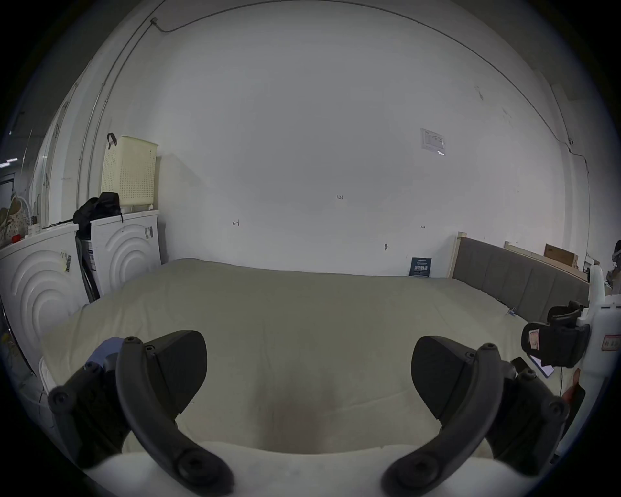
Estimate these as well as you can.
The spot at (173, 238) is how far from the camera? 1113 millimeters
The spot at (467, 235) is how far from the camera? 1115 millimeters
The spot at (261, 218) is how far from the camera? 1088 millimeters
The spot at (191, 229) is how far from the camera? 1098 millimeters
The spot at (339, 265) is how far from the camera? 1157 millimeters
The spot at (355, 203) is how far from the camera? 1073 millimeters
